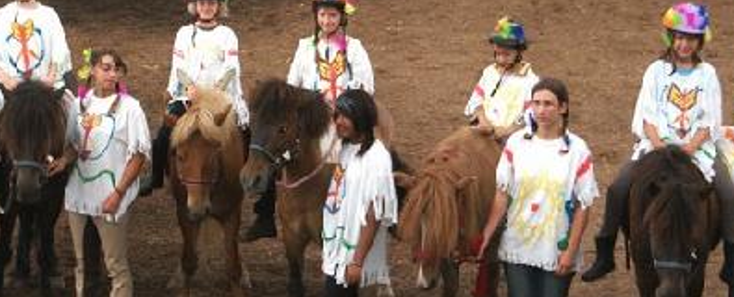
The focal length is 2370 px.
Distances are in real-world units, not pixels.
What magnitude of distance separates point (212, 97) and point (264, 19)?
24.2 feet

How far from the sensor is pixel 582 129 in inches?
722

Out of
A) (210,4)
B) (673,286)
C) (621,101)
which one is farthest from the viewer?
(621,101)

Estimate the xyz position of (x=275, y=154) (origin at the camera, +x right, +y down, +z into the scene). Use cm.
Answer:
(-51, 4, 1316)

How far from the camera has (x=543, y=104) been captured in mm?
12448

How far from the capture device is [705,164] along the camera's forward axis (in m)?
13.0

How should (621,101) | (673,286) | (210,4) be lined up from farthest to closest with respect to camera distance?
1. (621,101)
2. (210,4)
3. (673,286)

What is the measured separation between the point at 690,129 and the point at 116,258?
339cm

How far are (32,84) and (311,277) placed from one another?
2.74 meters

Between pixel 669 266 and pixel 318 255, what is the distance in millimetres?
4023

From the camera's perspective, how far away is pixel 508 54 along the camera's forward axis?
13753 mm

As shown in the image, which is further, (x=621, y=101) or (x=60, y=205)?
(x=621, y=101)

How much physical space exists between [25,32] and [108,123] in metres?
1.46

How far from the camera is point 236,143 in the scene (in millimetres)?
14049

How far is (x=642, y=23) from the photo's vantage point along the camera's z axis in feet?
68.8

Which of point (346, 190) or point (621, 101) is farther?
point (621, 101)

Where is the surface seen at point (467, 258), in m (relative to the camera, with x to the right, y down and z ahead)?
(0.56, 0.61, 13.13)

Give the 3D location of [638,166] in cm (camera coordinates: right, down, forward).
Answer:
(145, 9, 1270)

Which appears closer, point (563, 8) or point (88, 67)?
point (88, 67)

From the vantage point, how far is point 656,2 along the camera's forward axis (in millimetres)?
21545

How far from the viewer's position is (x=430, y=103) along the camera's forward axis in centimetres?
1888

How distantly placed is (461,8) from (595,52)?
1650 mm

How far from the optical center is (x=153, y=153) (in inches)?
579
